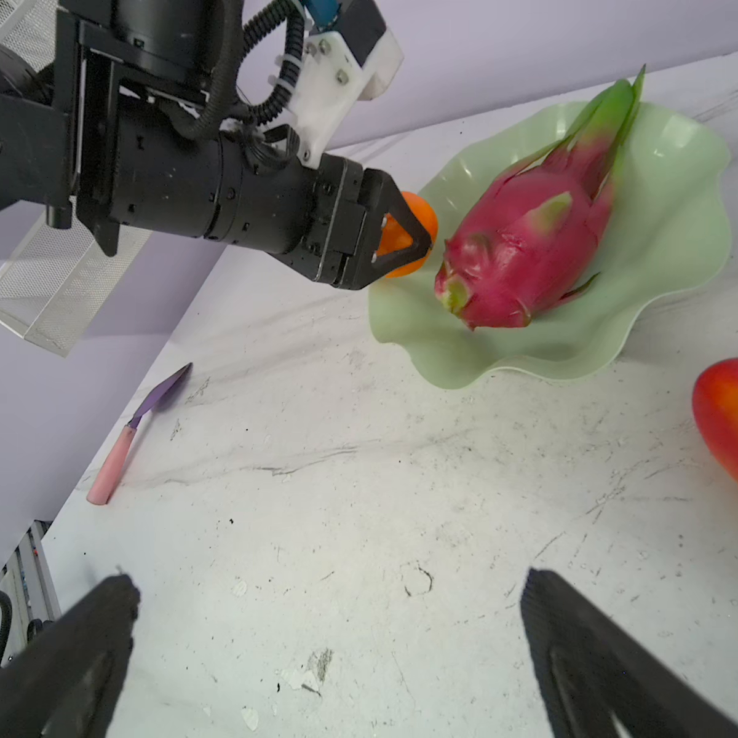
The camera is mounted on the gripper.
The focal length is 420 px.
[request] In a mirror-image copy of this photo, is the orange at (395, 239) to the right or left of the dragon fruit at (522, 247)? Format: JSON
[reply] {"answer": "right"}
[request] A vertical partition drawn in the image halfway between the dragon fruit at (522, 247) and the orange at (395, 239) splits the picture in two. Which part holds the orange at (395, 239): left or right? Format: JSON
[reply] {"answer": "left"}
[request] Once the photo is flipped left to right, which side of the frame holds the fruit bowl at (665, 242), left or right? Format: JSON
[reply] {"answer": "left"}
